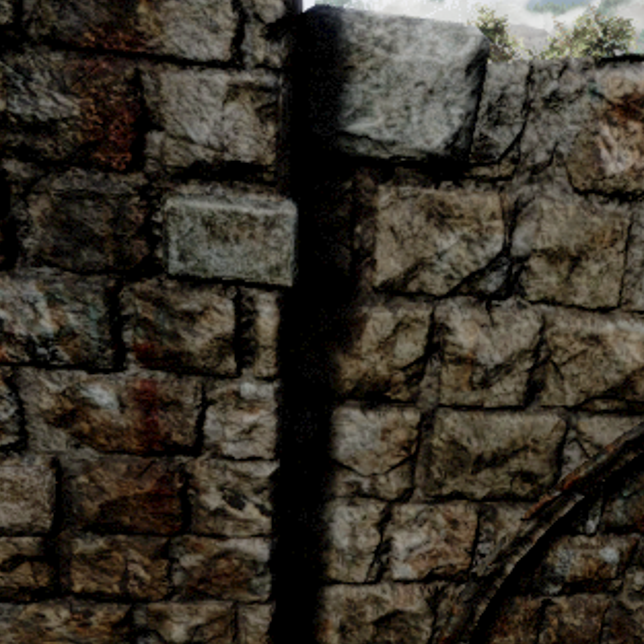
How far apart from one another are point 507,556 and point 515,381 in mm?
951

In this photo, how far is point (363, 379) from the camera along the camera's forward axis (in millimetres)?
2799

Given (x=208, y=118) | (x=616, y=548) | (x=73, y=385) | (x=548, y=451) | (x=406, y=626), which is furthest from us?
(x=616, y=548)

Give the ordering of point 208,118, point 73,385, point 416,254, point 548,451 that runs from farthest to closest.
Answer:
point 548,451 > point 416,254 > point 73,385 > point 208,118

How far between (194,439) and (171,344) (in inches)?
14.5

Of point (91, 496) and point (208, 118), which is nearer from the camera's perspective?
point (208, 118)

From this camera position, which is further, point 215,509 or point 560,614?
point 560,614

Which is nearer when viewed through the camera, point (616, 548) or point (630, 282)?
point (630, 282)

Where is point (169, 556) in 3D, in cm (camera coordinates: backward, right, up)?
(-261, -60, -95)

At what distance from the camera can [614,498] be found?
3279 mm

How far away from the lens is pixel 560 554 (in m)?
3.36

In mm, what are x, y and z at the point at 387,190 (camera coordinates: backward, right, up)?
(-2601, 265, 489)

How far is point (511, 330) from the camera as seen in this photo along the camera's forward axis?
2751 millimetres

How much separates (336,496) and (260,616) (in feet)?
1.99

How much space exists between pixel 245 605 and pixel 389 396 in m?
1.07

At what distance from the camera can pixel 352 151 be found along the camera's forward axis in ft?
8.32

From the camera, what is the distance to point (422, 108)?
249 centimetres

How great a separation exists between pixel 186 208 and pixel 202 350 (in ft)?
1.59

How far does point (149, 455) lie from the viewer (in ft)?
8.18

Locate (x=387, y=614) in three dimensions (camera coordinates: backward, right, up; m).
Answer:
(-3.12, 0.33, -1.47)

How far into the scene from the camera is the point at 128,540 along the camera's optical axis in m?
2.59

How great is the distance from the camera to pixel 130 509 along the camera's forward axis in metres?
2.55

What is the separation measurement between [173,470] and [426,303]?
120cm
